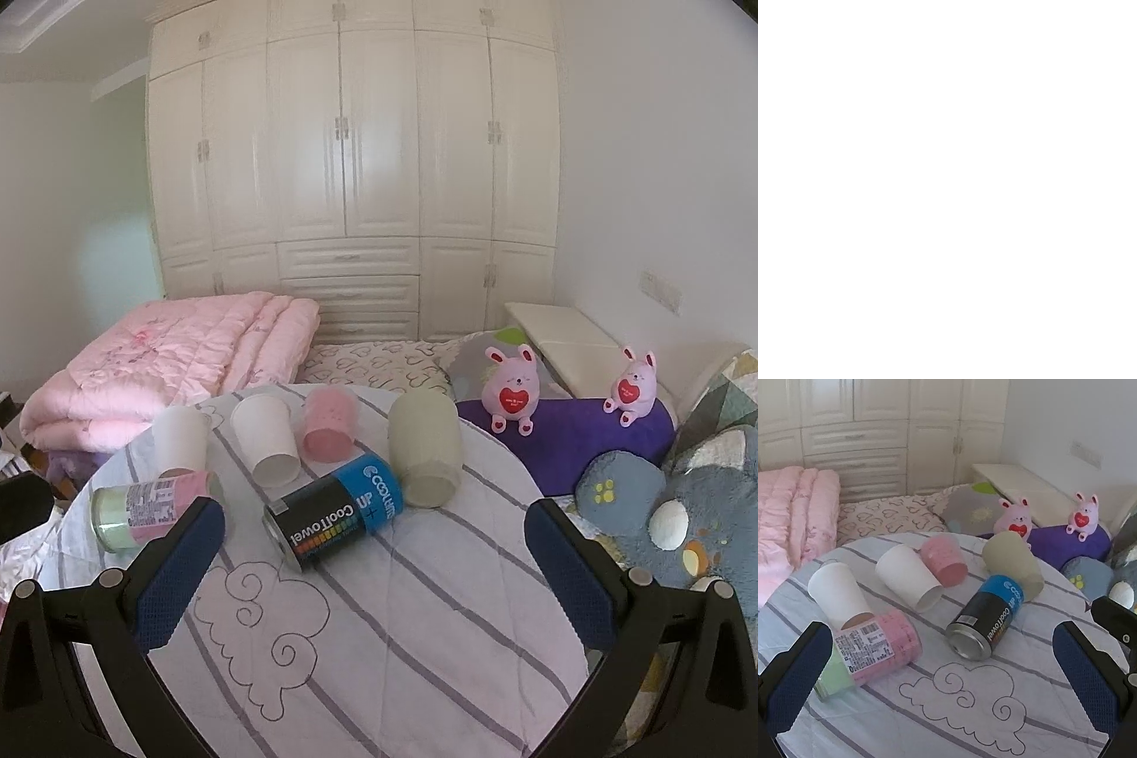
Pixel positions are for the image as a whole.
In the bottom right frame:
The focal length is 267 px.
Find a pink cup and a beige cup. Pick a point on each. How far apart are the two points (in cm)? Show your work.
Pink cup: at (945, 560), depth ~ 40.2 cm
Beige cup: at (1014, 565), depth ~ 38.7 cm
Gap in the image plane ~ 10.3 cm
Depth gap = 40.2 - 38.7 = 1.5 cm
Straight-line distance = sqrt(gap in the image plane**2 + depth gap**2) = sqrt(10.3**2 + 1.5**2) = 10.4 cm
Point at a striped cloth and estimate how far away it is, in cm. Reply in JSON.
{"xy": [947, 738], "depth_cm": 22.6}
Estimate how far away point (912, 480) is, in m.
2.059
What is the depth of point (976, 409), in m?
1.870
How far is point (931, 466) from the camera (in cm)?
204.0
